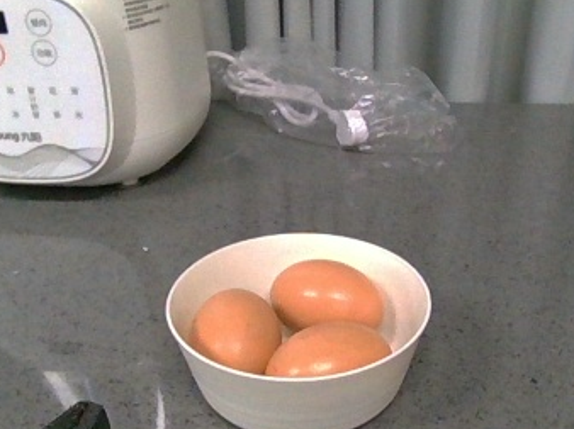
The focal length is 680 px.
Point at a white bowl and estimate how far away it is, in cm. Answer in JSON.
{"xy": [270, 406], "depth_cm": 27.3}
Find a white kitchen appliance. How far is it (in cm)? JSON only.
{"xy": [48, 39], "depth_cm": 43.5}
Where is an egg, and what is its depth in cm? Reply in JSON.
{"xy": [236, 328], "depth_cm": 29.8}
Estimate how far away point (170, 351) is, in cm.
35.0
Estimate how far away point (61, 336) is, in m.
0.36
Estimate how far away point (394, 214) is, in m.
0.49
